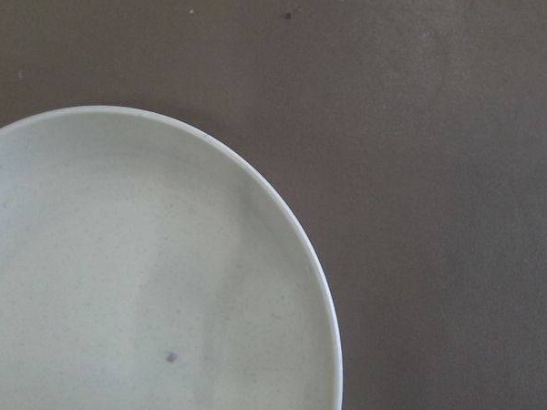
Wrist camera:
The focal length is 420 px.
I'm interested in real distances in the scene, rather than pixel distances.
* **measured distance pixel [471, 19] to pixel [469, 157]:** 62 mm
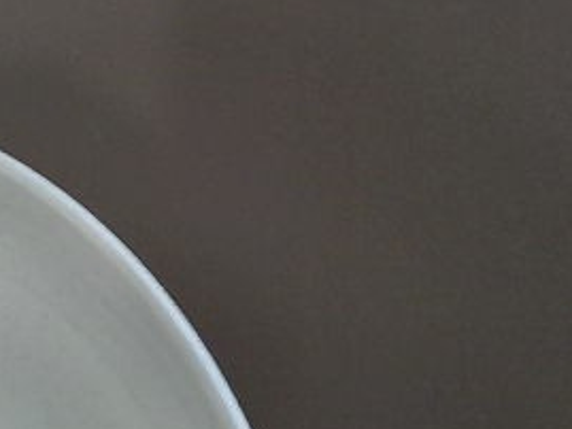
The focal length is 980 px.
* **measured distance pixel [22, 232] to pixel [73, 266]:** 14 mm
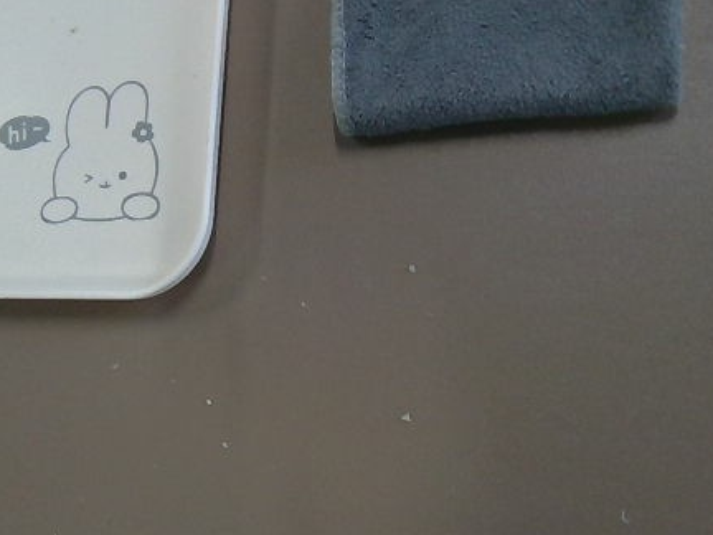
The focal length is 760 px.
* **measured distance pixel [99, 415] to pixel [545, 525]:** 183 mm
